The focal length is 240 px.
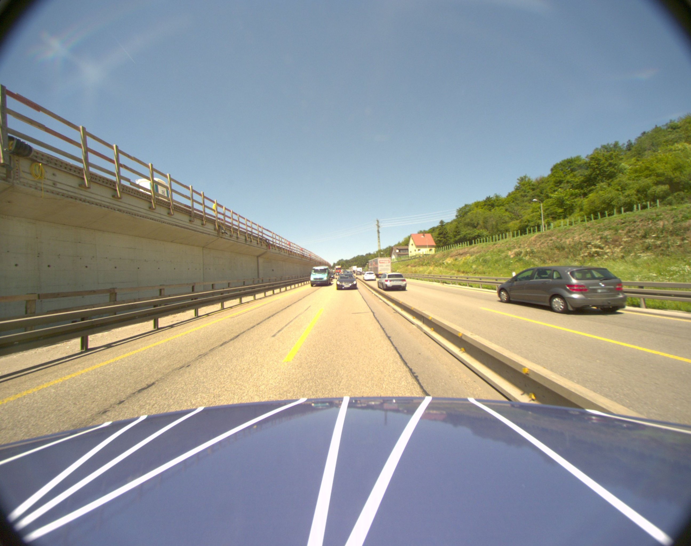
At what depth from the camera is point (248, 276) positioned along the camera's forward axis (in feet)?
77.4

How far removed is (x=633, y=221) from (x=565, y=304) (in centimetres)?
2417

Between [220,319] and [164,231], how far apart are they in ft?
19.9

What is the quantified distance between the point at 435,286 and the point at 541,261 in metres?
13.2

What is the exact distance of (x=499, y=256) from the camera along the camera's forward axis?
33.2 metres

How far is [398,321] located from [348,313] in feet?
7.56

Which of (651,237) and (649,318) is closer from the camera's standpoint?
(649,318)

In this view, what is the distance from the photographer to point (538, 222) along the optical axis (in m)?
45.2

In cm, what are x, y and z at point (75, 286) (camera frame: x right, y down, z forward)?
(-962, 38, 858)

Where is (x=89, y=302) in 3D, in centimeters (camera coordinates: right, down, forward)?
(-959, 100, 906)

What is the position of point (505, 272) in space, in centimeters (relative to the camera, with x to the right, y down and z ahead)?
(1871, -36, 2872)

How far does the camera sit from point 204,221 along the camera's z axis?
566 inches

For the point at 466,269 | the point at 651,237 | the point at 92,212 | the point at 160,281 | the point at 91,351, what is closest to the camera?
the point at 91,351

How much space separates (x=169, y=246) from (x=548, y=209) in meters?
60.9

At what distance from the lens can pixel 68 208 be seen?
25.1ft

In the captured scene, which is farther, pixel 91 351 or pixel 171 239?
pixel 171 239

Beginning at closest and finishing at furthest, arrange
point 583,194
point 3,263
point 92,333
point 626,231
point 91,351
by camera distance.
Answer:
1. point 92,333
2. point 91,351
3. point 3,263
4. point 626,231
5. point 583,194

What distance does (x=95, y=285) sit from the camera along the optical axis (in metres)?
9.29

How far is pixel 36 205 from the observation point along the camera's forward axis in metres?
6.99

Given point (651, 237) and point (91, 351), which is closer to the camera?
point (91, 351)

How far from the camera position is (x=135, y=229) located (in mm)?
10458

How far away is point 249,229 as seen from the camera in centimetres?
2147

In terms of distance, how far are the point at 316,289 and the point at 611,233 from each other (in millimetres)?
27479
